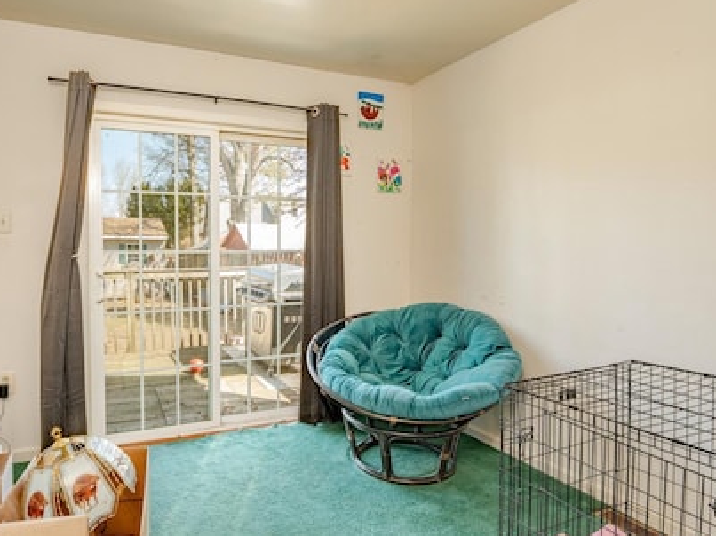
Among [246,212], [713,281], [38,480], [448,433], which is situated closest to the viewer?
[38,480]

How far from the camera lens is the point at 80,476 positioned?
1.31 meters

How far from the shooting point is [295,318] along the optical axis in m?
3.24

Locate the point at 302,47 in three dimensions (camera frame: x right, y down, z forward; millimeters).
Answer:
(-342, -1310, 2776)

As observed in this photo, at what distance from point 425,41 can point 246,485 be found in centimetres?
259

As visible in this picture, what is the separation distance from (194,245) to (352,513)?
5.58 ft

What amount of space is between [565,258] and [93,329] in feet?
8.34

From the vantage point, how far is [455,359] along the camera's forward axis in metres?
2.82

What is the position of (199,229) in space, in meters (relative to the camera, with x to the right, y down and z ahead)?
(-0.99, -0.24, 2.83)

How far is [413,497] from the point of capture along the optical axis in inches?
89.9

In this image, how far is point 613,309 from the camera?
2356mm

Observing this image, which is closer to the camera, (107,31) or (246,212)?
(107,31)

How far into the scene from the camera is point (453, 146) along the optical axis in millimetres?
3187

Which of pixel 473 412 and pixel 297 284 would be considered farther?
pixel 297 284

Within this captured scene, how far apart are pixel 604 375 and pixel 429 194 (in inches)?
61.9

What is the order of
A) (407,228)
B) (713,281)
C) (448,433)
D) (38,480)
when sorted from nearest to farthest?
(38,480) < (713,281) < (448,433) < (407,228)

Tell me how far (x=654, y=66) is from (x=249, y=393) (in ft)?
8.88

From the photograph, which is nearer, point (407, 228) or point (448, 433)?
point (448, 433)

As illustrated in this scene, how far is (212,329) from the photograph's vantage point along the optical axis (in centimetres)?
290

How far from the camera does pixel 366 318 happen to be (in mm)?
3025

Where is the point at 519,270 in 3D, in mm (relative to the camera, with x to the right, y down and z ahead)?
(855, 11, 2789)

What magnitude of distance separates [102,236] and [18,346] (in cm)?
73

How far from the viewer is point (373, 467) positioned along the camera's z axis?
2.54 metres
